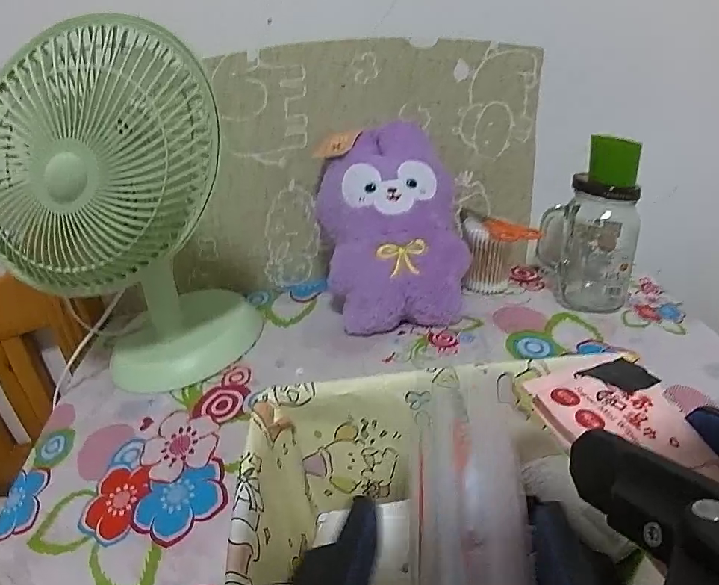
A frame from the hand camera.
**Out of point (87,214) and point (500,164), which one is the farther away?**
Point (500,164), it's more distant.

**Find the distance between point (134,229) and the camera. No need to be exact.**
Maybe 12 inches.

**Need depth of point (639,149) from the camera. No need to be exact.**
Its depth is about 15 inches.

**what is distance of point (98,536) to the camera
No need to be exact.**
Roughly 10 inches from the viewpoint.

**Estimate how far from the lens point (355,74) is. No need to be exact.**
18 inches, roughly.

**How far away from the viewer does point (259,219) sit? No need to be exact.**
I'd estimate 21 inches.

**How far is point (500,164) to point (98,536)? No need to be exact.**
The distance is about 21 inches.

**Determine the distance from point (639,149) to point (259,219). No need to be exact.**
Roughly 16 inches in a straight line.

